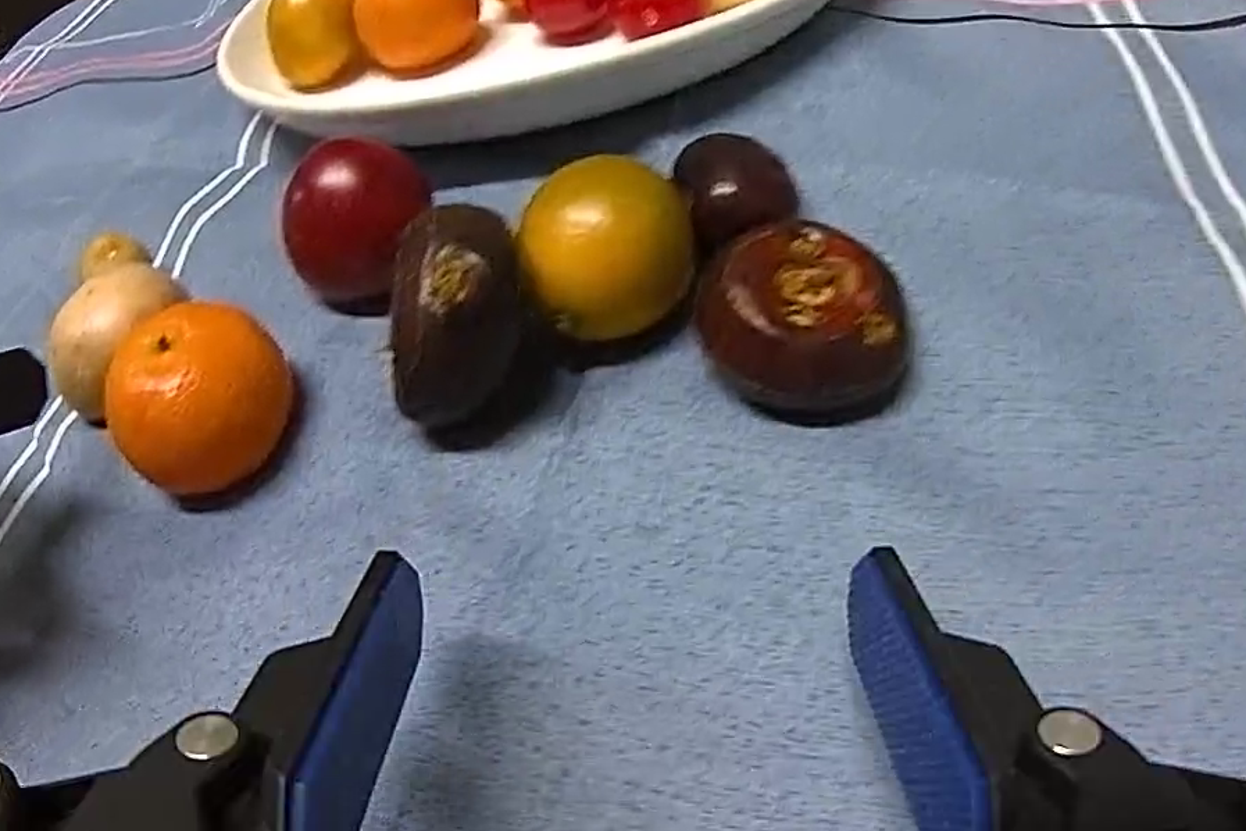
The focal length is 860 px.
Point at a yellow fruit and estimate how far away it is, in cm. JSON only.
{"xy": [609, 261], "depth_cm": 16.4}
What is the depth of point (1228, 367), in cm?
14.5
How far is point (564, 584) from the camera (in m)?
0.145
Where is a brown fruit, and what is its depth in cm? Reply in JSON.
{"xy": [454, 292], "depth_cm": 14.8}
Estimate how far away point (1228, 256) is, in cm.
16.6
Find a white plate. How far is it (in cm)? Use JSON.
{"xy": [516, 85], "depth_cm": 20.9}
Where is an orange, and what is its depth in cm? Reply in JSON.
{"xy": [200, 392], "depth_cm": 15.9}
